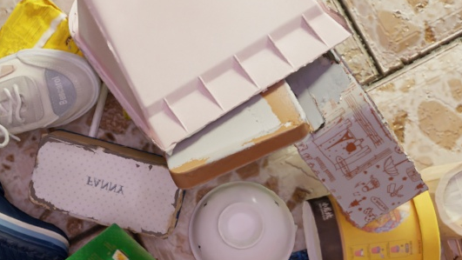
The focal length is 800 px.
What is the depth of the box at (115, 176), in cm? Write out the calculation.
Edge pixels: (34, 164), (182, 203)
Actual size ≈ 16.9 cm
Size in the image = sqrt((182 - 34)^2 + (203 - 164)^2) = 153 px
Distance from the camera = focal length * actual size / size in the image = 800 * 16.9 / 153 = 88.4 cm
